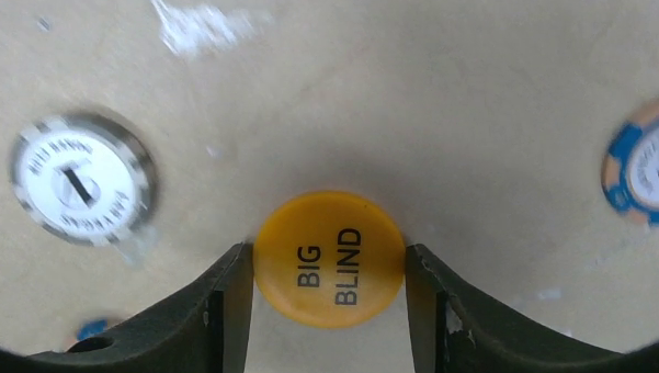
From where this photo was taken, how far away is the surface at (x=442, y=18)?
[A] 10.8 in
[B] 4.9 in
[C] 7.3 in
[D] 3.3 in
B
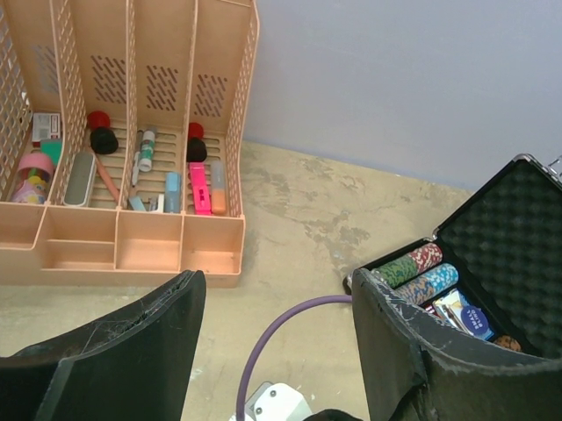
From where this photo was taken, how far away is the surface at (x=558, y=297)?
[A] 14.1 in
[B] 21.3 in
B
